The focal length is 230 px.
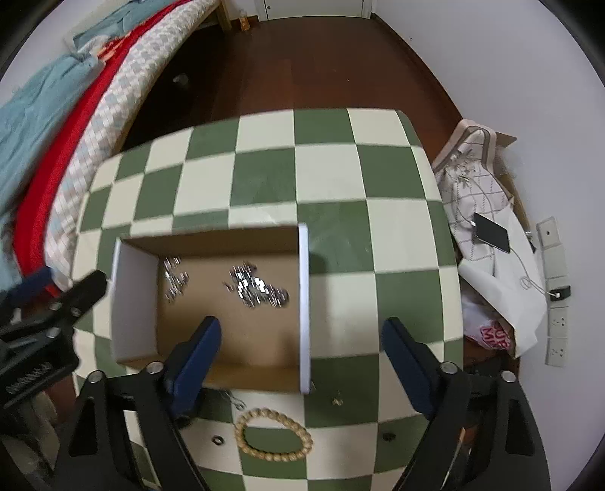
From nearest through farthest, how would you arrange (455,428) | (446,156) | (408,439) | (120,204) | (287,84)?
(455,428) → (408,439) → (120,204) → (446,156) → (287,84)

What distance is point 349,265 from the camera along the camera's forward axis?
226 millimetres

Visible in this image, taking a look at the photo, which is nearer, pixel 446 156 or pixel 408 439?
pixel 408 439

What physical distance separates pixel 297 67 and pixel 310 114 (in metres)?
1.008

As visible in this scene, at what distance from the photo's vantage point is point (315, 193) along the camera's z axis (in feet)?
0.805

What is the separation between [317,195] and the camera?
245 mm

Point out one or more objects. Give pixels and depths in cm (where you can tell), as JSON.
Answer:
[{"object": "small earring", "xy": [337, 401], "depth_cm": 19.5}, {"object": "open cardboard box", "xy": [227, 340], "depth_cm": 21.5}, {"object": "phone", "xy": [492, 232], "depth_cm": 45.6}, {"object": "green-and-cream checkered table", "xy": [265, 174], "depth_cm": 25.5}, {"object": "wooden bead bracelet", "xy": [273, 434]}]

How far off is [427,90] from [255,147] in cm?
118.1

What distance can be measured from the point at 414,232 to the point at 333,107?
33.14 inches

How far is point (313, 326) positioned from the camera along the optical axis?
0.705ft

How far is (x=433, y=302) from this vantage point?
0.212 metres

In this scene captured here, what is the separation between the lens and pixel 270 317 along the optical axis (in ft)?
0.713

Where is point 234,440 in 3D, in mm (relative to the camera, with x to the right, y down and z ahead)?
(-73, 201, 188)

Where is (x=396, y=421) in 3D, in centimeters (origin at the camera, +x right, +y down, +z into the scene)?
(10.0, 17.4, 18.5)

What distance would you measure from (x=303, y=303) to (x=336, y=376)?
105 mm

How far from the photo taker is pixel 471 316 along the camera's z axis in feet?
1.656

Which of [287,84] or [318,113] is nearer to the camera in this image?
[318,113]

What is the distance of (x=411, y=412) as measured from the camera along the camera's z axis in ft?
0.611
